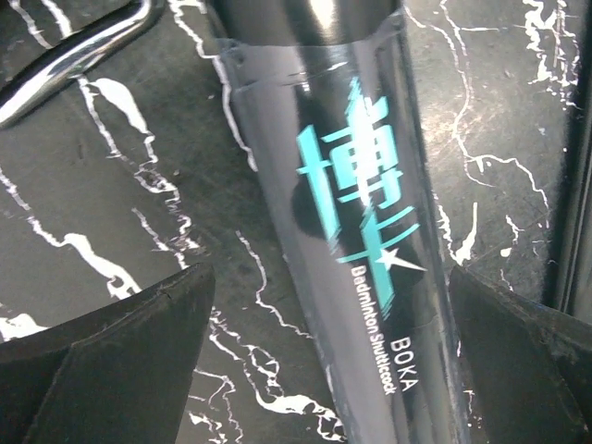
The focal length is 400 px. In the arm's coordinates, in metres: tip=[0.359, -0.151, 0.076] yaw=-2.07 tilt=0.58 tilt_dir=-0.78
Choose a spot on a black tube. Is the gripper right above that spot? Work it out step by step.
Black tube: at (315, 55)
Where the gripper would land: (330, 273)
Offset right in the picture ≈ -0.007 m
Offset up in the picture ≈ 0.075 m
Picture right, in the arm's axes = (cos(yaw), sin(yaw)) = (cos(-2.07), sin(-2.07)) = (-0.479, -0.878)
Picture up, in the arm's axes = (-sin(yaw), cos(yaw)) = (0.878, -0.479)
Move = offset right × picture right + offset up × picture up = -0.007 × (-0.479, -0.878) + 0.075 × (0.878, -0.479) = (0.069, -0.030) m
New position = tip + move = (0.359, -0.151) + (0.069, -0.030) = (0.428, -0.181) m
Distance to move = √(0.069² + (-0.030)²) = 0.075 m
Lined up (within 0.02 m)? 0.075 ≥ 0.02, so no
